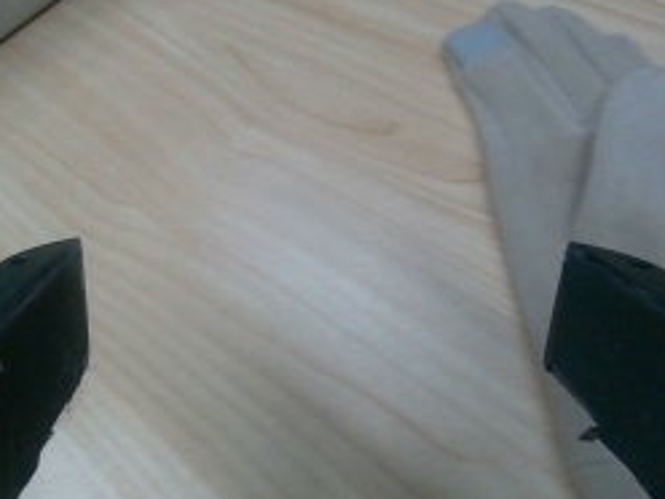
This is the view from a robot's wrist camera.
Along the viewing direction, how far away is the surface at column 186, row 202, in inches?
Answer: 9.1 in
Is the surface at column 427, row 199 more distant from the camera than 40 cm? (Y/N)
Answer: N
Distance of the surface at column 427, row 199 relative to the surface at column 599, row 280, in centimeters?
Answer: 14.0 cm
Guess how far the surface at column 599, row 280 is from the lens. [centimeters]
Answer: 8.8 cm
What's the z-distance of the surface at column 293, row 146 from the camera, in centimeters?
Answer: 24.4 cm
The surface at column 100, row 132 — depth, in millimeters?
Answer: 256 mm
